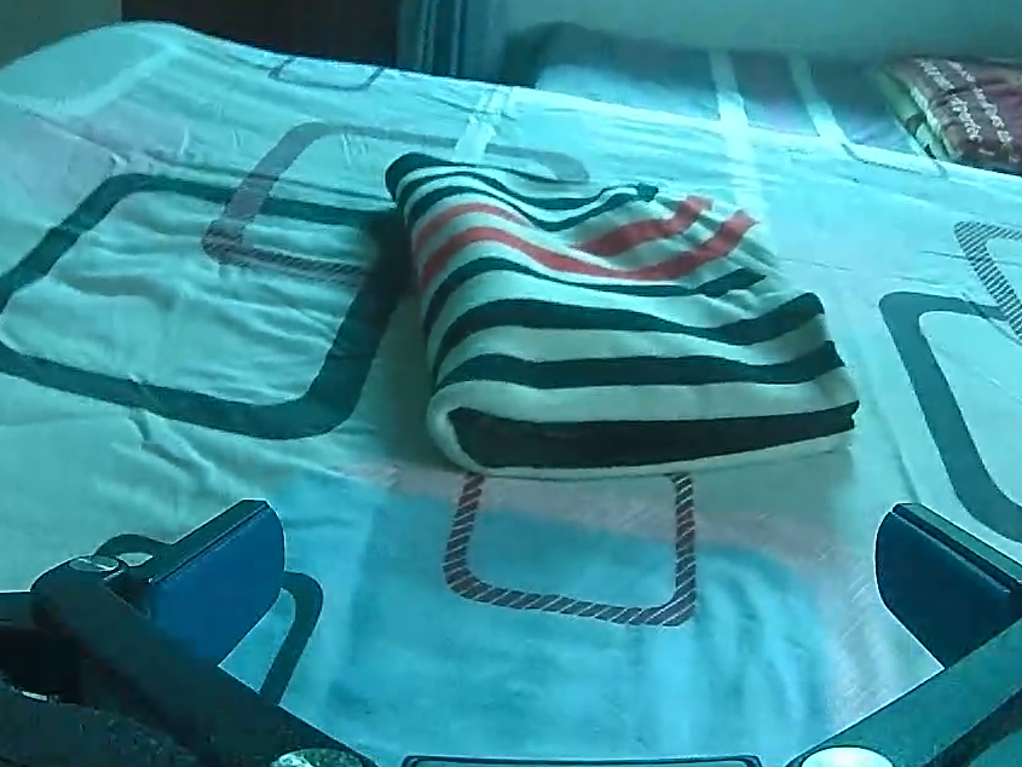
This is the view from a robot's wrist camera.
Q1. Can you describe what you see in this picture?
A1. My open gripper is facing a folded, striped piece of fabric lying on a bed covered with a sheet patterned with rounded squares.

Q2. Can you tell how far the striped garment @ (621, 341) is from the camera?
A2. approximately 17.4 inches

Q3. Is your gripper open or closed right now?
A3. My gripper is open.

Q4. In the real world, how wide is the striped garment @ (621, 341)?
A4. approximately 8.5 inches

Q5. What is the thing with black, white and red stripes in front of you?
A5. A folded piece of striped fabric

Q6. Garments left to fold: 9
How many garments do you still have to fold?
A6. 9 garments

